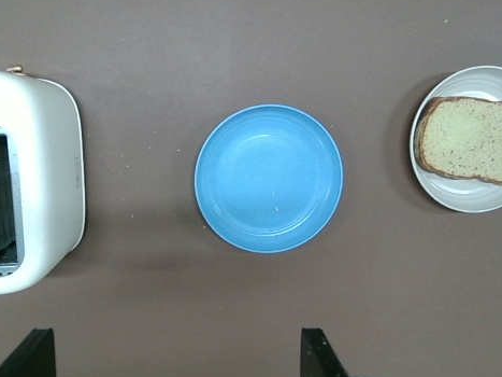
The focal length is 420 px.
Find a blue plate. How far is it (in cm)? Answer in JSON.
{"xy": [267, 178], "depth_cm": 56.9}
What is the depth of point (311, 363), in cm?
13.4
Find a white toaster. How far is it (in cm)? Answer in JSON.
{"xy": [45, 164], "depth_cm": 41.2}
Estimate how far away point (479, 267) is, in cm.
61.0
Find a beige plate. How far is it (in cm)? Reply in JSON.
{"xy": [482, 75], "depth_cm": 55.7}
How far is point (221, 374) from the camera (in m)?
0.613
